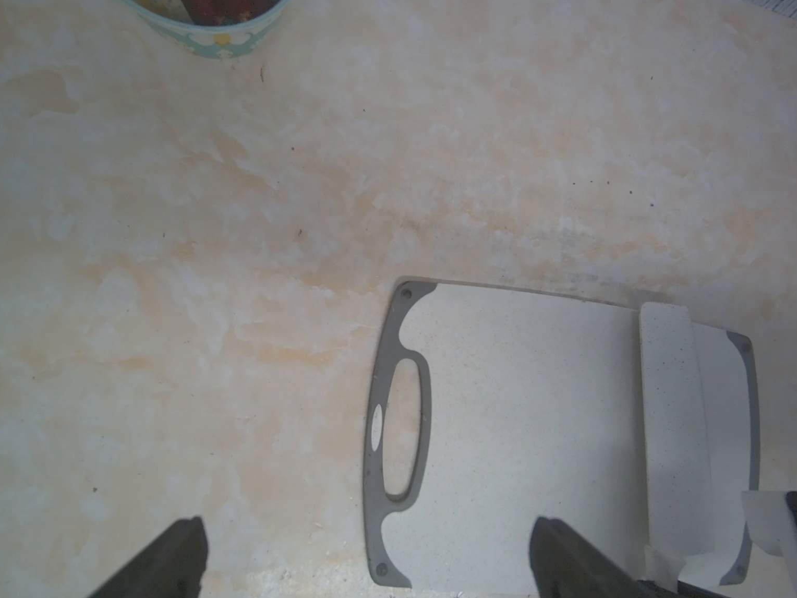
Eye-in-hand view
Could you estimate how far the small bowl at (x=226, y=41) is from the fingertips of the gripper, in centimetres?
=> Around 23.2 cm
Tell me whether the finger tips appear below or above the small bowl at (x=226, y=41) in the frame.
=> Below
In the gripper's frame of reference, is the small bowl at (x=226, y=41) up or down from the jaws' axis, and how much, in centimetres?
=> Up 13.1 cm
